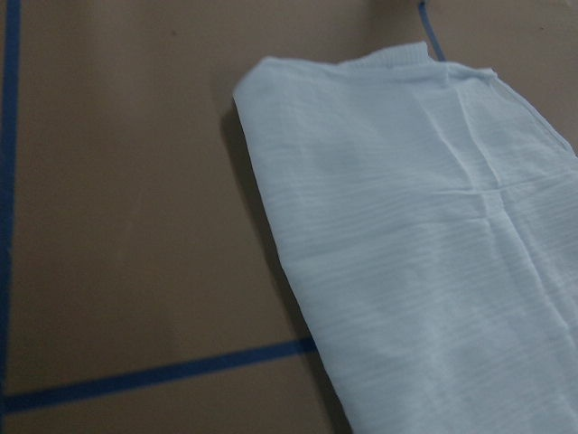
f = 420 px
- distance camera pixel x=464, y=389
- Close to 10.9 in.
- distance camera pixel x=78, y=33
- Close to 12.8 in.
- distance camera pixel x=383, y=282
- Close to 11.3 in.
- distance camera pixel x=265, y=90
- Close to 12.9 in.
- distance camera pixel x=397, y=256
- Close to 11.9 in.
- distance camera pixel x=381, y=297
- Close to 11.1 in.
